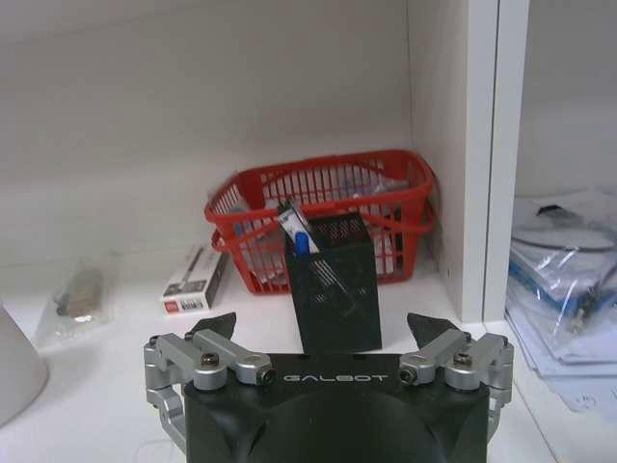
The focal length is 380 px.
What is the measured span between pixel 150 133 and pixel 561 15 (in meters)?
0.544

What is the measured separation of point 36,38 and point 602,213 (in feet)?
2.440

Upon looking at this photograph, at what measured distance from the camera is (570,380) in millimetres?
281

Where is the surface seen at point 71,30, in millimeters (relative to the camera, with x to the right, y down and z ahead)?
(-298, -264, 481)

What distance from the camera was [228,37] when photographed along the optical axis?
0.478 metres

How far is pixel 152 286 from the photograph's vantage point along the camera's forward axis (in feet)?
1.696

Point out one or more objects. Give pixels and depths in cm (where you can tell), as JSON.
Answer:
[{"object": "blue pen", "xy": [298, 236], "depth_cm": 31.9}, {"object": "red plastic basket", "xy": [323, 207], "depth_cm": 36.5}, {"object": "black mesh pen holder", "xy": [335, 294]}]

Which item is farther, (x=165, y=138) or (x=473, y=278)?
(x=165, y=138)

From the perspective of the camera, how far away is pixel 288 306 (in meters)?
0.426

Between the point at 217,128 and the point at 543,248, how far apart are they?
422 mm

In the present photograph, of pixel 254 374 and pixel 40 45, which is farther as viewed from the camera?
pixel 40 45

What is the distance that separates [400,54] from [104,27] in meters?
0.382

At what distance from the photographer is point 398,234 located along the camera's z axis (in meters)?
0.397

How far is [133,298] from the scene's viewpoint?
0.499m

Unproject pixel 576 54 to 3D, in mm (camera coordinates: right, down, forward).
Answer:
(334, -221, 457)

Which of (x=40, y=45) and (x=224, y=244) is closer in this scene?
(x=224, y=244)

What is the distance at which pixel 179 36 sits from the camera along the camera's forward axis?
481 mm

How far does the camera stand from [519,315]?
1.109 feet
